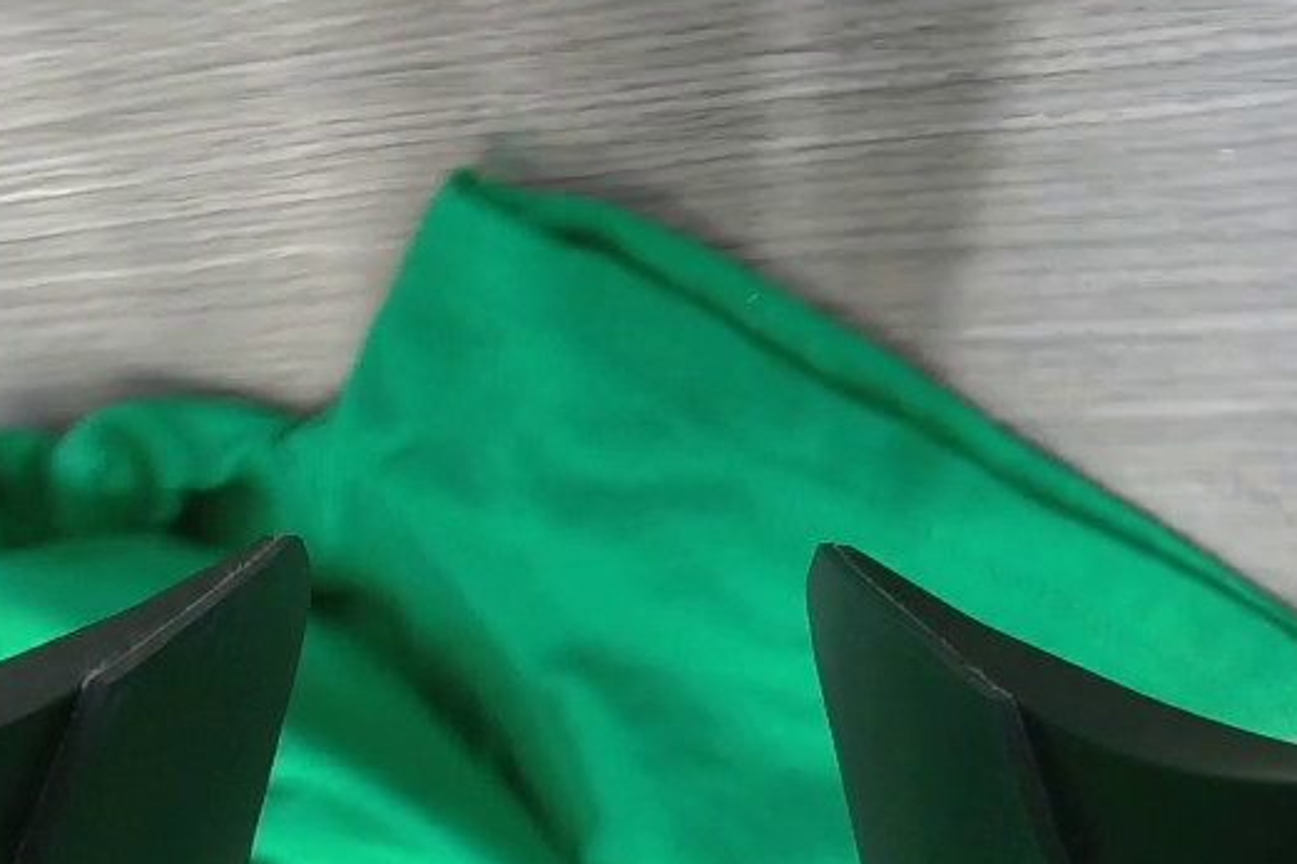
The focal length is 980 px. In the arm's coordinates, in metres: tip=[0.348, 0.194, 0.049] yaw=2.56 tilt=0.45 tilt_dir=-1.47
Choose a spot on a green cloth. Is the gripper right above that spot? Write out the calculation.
Green cloth: pixel (556, 795)
Spot straight below the gripper: (603, 463)
Gap right in the image ≈ -0.006 m
Gap up in the image ≈ -0.080 m
Image right, in the arm's axes = (cos(yaw), sin(yaw)) = (cos(2.56), sin(2.56)) = (-0.836, 0.549)
Image up, in the arm's axes = (-sin(yaw), cos(yaw)) = (-0.549, -0.836)
Move = gap right * image right + gap up * image up = -0.006 * (-0.836, 0.549) + (-0.080) * (-0.549, -0.836) = (0.049, 0.064) m
New position = tip + move = (0.348, 0.194) + (0.049, 0.064) = (0.397, 0.258) m
Length of the move = sqrt(0.049^2 + 0.064^2) = 0.081 m
Lined up (within 0.02 m)? 0.081 >= 0.02, so no
